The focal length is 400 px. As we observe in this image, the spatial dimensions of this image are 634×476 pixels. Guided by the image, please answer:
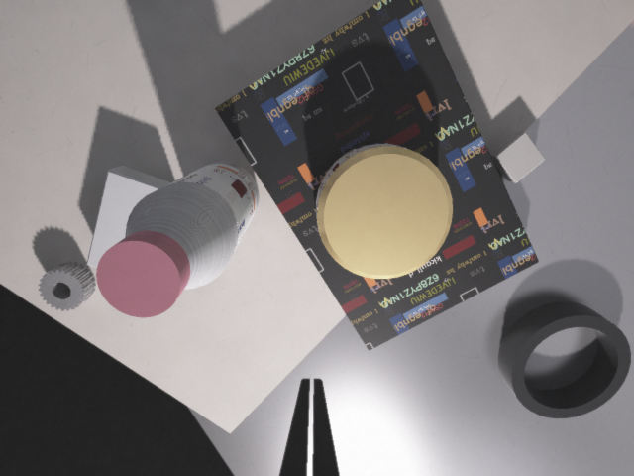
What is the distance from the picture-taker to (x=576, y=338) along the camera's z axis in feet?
1.13

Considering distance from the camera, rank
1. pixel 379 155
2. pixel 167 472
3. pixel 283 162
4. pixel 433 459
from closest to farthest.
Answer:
1. pixel 379 155
2. pixel 283 162
3. pixel 433 459
4. pixel 167 472

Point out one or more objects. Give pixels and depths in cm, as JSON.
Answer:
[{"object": "gear", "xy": [61, 292], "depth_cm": 30.9}, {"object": "block", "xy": [119, 207], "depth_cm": 27.6}, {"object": "bottle", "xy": [178, 239], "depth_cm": 16.1}, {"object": "book", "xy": [374, 103], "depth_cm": 26.2}, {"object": "can", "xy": [383, 210], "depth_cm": 24.7}]

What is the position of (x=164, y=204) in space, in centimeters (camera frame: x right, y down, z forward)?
(-6.6, -1.4, 17.4)

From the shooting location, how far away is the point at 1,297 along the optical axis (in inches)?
21.73

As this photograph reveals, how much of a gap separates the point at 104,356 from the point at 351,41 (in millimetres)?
666

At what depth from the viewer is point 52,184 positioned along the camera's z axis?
0.966ft

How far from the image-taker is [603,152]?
299 millimetres

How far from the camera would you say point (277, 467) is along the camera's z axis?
0.38m

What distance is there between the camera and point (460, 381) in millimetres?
354

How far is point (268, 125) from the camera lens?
26.4 centimetres

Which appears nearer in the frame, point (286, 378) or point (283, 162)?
point (283, 162)

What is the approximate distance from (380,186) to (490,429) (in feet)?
0.89

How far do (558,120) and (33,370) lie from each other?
67.3 centimetres

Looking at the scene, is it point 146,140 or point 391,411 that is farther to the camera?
point 391,411

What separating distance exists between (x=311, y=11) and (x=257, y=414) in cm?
32.3

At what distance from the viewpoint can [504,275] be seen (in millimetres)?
299

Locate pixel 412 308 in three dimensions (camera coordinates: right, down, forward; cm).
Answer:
(7.2, 5.4, 30.5)
